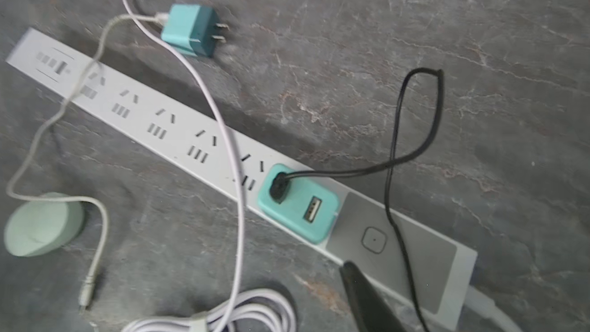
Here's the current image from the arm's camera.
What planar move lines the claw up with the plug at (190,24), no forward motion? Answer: Before approaching the plug at (190,24), the arm must first move 50 millimeters left and 46 millimeters up.
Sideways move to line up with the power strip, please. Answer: For the fingers to line up with the power strip, the hand should shift 60 millimeters left.
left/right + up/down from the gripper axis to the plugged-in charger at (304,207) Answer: The sideways and vertical offset from the gripper's axis to the plugged-in charger at (304,207) is 29 millimeters right and 32 millimeters down.
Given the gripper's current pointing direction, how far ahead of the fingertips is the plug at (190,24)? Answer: The forward distance from the fingertips along the gripper's pointing direction to the plug at (190,24) is 181 millimeters.
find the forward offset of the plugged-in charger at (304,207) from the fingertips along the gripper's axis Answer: Ignoring sideways offset, the plugged-in charger at (304,207) is ahead of the fingertips along the gripper's pointing direction by 74 millimeters.
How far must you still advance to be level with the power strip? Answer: The gripper's remaining advance to be level with the power strip is 142 millimeters.
